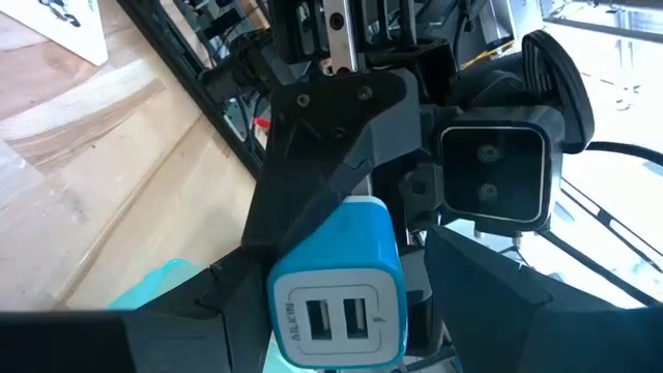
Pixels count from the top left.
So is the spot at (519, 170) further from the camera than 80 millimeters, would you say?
Yes
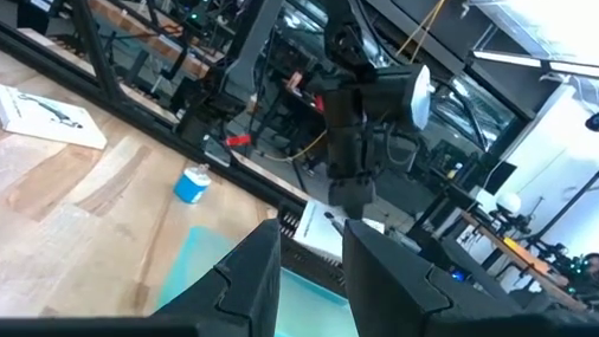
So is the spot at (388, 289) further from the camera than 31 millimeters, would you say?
Yes
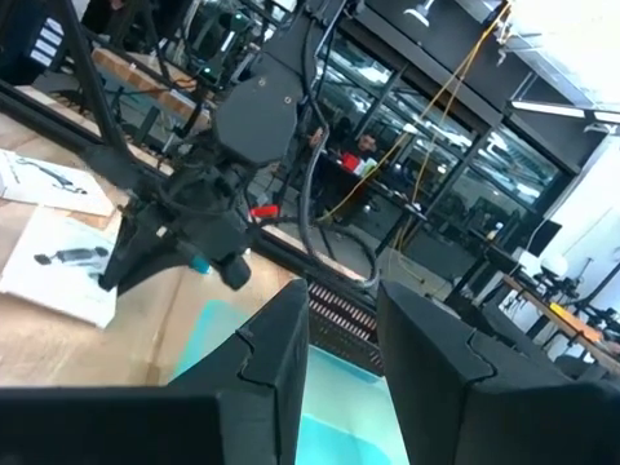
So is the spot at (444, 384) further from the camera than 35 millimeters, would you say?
Yes
